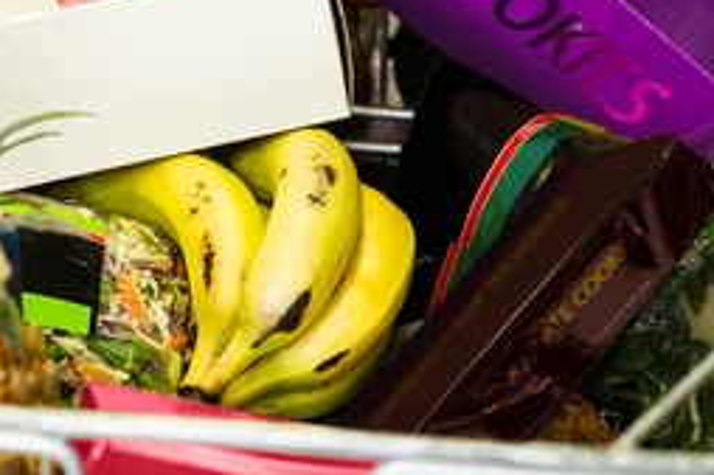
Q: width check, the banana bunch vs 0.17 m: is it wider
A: No
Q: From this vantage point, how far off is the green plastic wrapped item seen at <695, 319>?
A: 1.40 m
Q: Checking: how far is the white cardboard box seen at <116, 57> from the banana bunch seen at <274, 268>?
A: 0.12 m
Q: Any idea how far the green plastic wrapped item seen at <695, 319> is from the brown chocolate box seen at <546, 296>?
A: 0.08 m
